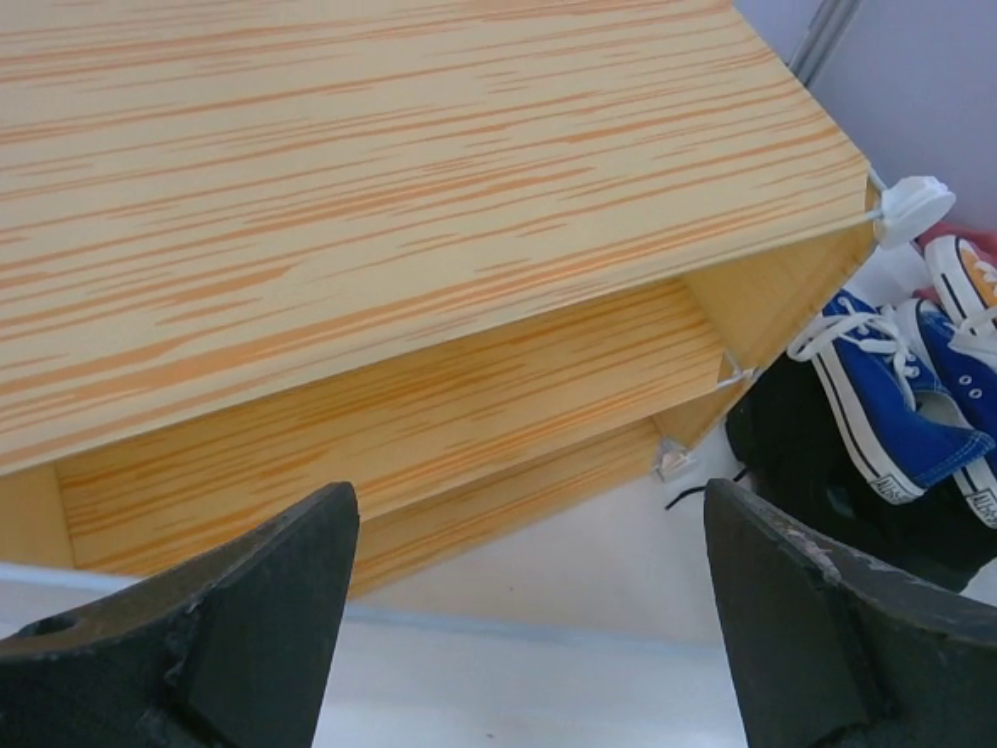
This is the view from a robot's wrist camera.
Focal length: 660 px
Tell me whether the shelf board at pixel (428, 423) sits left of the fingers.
Yes.
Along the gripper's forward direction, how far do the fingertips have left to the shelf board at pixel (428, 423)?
About 16.1 cm.
